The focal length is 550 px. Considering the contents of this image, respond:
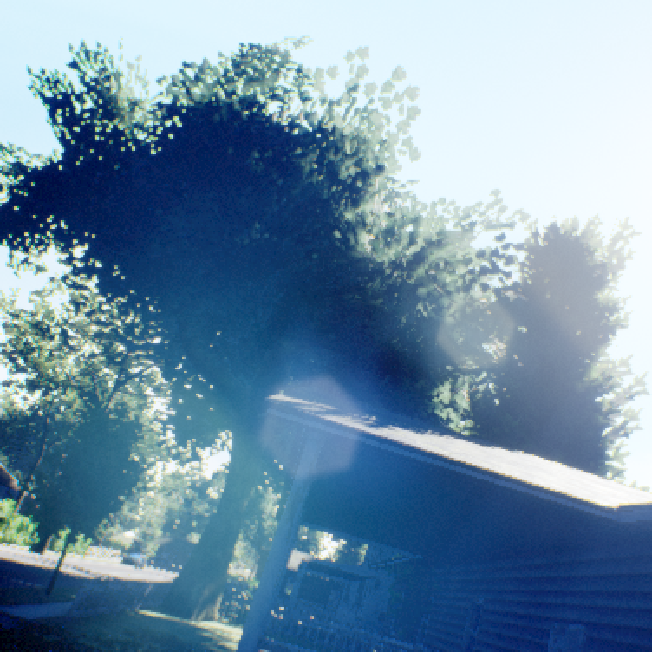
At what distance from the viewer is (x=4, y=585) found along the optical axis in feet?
73.3

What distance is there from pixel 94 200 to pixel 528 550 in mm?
29621

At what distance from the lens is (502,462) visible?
25.9 ft

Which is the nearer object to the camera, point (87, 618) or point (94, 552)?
point (87, 618)

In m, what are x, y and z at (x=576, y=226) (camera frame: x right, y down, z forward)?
(12.08, -4.75, 25.58)

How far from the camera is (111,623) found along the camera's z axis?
1955 centimetres

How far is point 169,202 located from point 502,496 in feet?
81.3

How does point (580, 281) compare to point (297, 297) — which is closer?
point (580, 281)

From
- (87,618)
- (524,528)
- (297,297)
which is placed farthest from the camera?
(297,297)

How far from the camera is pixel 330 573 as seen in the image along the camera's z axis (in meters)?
46.4

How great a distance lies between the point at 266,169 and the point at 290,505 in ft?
70.8

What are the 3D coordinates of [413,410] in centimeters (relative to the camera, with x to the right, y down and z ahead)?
(438, 415, 2648)

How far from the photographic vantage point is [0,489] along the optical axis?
61.8 meters

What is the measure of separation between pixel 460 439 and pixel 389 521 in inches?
119

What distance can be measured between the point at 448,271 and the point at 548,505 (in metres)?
19.3

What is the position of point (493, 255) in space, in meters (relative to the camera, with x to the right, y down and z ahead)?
(6.28, -2.57, 20.14)

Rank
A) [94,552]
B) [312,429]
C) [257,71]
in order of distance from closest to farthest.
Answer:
[312,429] < [257,71] < [94,552]

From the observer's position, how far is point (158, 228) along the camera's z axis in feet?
89.7

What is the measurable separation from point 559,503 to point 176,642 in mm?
16242

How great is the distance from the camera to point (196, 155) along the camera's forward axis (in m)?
24.6

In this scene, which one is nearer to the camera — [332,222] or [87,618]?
[87,618]

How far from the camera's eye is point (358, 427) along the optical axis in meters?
6.53

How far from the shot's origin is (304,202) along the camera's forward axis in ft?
93.1
